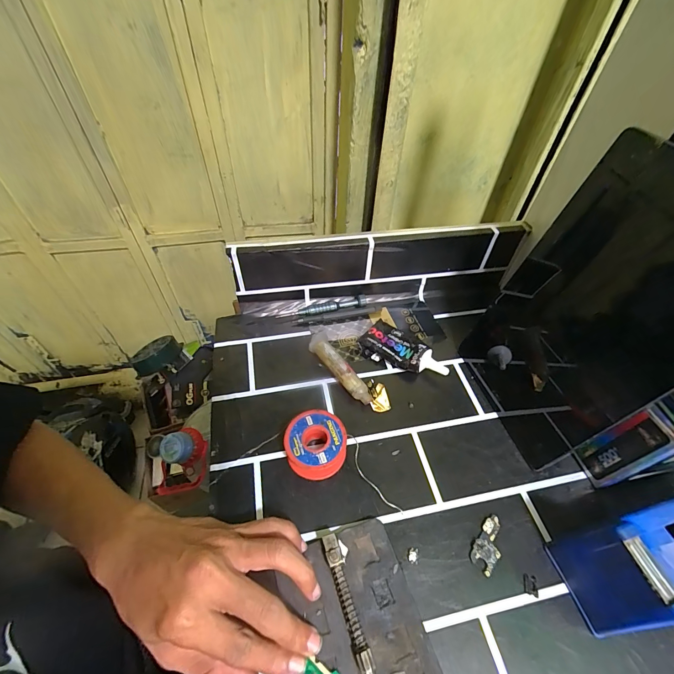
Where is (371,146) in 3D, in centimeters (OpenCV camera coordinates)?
(7.2, -39.5, 70.2)

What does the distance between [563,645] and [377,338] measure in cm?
28.3

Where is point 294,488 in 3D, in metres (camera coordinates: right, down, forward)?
(-0.037, 0.131, 0.294)

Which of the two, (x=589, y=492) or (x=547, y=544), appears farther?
(x=589, y=492)

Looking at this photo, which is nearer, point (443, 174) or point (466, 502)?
point (466, 502)

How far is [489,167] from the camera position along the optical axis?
0.779 meters

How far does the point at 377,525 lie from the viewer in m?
0.270

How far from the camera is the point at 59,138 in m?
0.702

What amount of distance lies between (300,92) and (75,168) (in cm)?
52.8

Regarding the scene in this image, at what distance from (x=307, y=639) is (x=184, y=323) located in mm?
1085

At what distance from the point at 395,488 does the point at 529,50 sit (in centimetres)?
81.2

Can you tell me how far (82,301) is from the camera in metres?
1.013

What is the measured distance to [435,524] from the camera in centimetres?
27.8

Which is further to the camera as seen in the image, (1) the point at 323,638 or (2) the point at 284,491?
(2) the point at 284,491

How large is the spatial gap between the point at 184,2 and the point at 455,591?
91.2 centimetres

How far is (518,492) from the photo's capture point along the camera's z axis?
0.975 ft

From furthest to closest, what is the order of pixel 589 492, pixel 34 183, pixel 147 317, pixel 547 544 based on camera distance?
1. pixel 147 317
2. pixel 34 183
3. pixel 589 492
4. pixel 547 544

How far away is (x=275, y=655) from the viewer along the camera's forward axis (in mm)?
211

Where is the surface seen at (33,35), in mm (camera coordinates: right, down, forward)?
(-524, -519, 583)

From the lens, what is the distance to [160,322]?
112.3 cm

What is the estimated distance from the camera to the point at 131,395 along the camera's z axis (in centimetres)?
112.9

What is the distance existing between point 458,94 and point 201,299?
0.888m

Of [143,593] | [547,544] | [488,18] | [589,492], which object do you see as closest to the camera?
[143,593]
